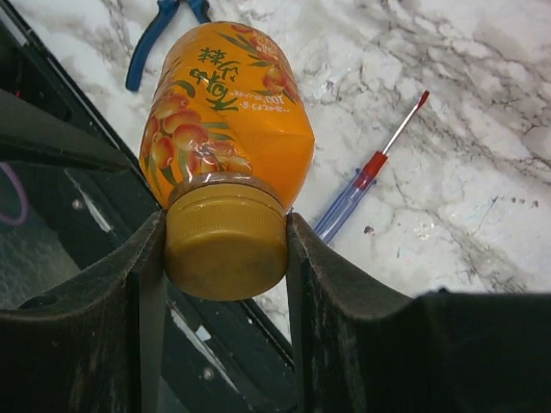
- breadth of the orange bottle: 0.06 metres
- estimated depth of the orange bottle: 0.13 metres
